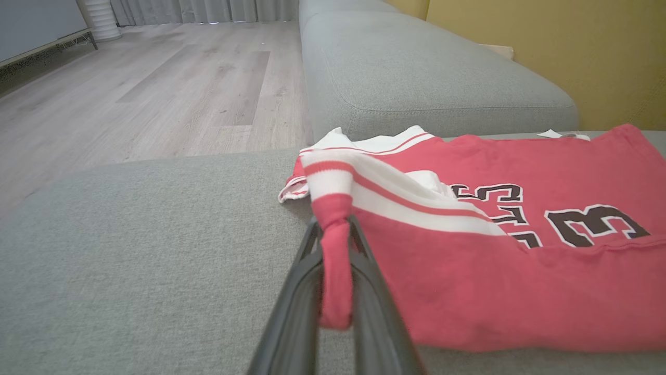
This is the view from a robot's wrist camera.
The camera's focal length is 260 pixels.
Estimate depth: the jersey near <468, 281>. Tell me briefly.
12.5 cm or so.
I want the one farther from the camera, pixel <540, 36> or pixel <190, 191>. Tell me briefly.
Pixel <540, 36> is further.
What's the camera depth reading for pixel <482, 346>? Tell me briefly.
Approximately 12.2 cm.
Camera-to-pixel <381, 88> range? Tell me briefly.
Estimated at 49.2 cm.
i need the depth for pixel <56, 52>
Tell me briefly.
197.5 cm from the camera.
